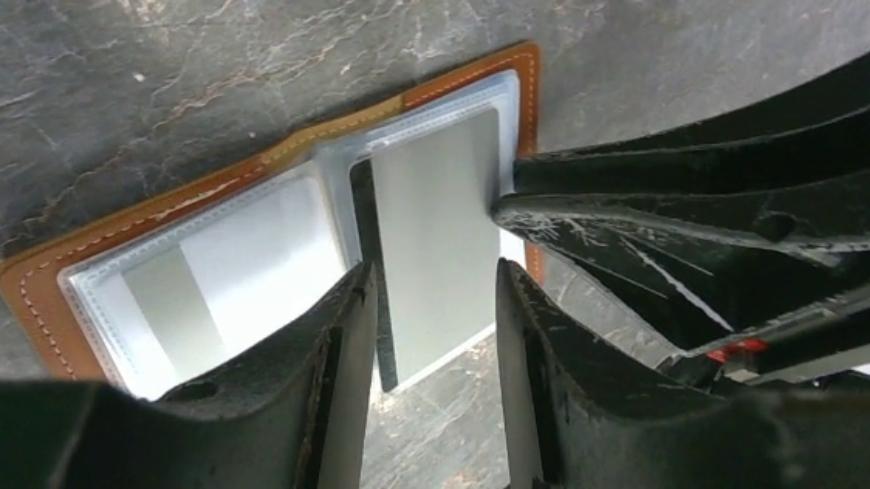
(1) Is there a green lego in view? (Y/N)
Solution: N.
